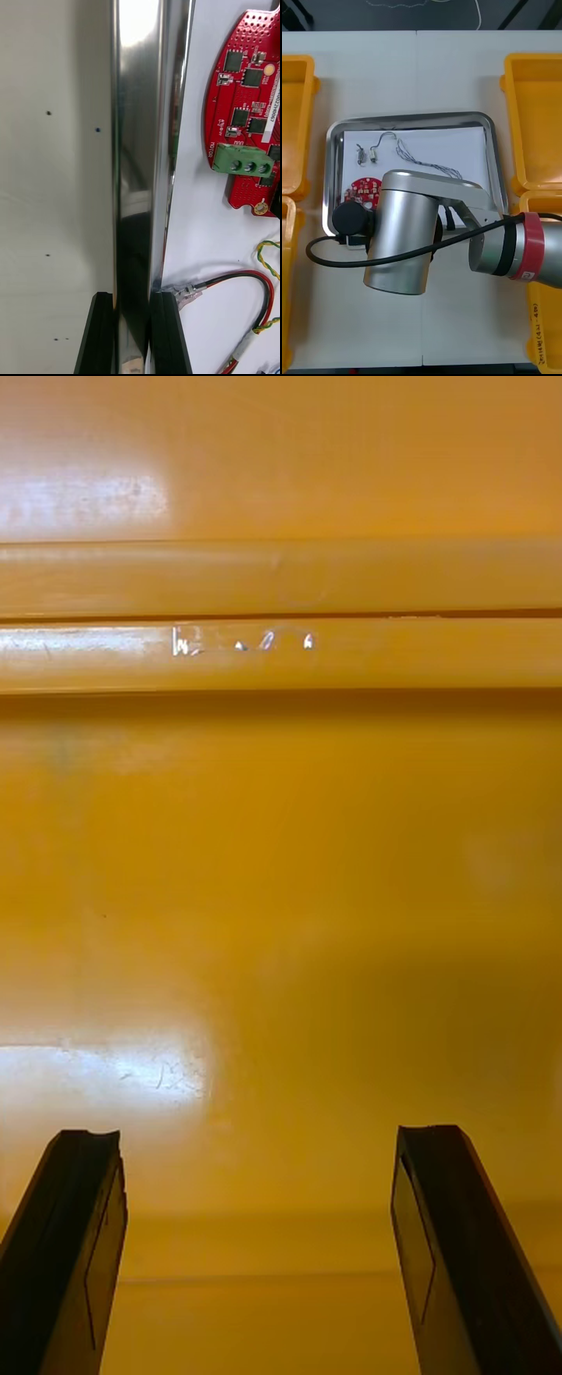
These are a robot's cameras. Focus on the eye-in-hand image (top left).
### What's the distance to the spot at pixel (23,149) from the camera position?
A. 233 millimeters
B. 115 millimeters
B. 115 millimeters

